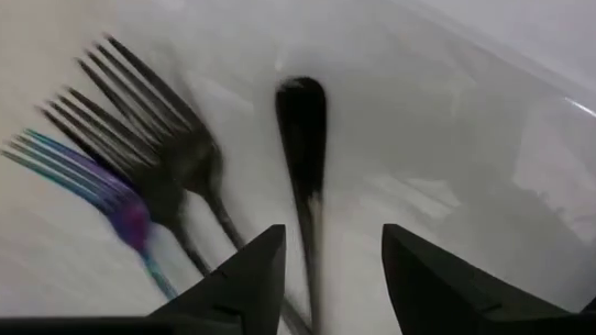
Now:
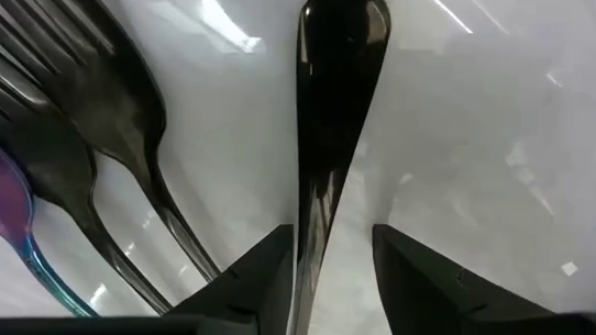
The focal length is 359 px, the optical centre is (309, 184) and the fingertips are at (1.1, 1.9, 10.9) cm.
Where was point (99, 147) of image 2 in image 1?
[186, 186]
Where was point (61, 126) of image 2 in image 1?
[165, 174]
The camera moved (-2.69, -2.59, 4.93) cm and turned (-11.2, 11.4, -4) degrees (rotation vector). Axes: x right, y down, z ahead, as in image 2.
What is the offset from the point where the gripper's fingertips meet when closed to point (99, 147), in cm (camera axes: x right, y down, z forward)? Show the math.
Match in image 1: (186, 186)
Lens distortion: small
Without the rotation = (186, 186) rotated by (11.2, -11.4, 4) degrees = (98, 99)
Disparity in y = 99 - 147 = -48 px
Pixels from centre = 99 - 184 = -85 px
Depth = (focal length * move down - pixels from centre * move ahead) / disparity = (359 * (-2.59) - (-85) * 4.93) / (-48) = (-929.81 - (-419.05)) / (-48) = -510.76 / (-48) = 10.6 cm
Right of the camera = (x - centre x) * depth / focal length = (99 - 309) * 10.6 / 359 = -6.2 cm
Down from the camera = (y - centre y) * depth / focal length = (147 - 184) * 10.6 / 359 = -1.1 cm
From the fingertips = (right, down, depth) - fingertips = (-6.2, -1.1, 10.6) - (1.1, 1.9, 10.9) = (-7.3, -3.0, -0.3) cm
Between the fingers? no
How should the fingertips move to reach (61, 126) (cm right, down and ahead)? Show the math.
Match in image 1: (165, 174)
Lens distortion: small
Without the rotation = (165, 174) rotated by (11.2, -11.4, 4) degrees = (71, 83)
Disparity in y = 83 - 126 = -43 px
Pixels from centre = 83 - 184 = -101 px
Depth = (focal length * move down - pixels from centre * move ahead) / disparity = (359 * (-2.59) - (-101) * 4.93) / (-43) = (-929.81 - (-497.93)) / (-43) = -431.88 / (-43) = 10.0 cm
Right of the camera = (x - centre x) * depth / focal length = (61 - 309) * 10.0 / 359 = -6.9 cm
Down from the camera = (y - centre y) * depth / focal length = (126 - 184) * 10.0 / 359 = -1.6 cm
From the fingertips = (right, down, depth) - fingertips = (-6.9, -1.6, 10.0) - (1.1, 1.9, 10.9) = (-8.0, -3.5, -0.9) cm
Between the fingers? no
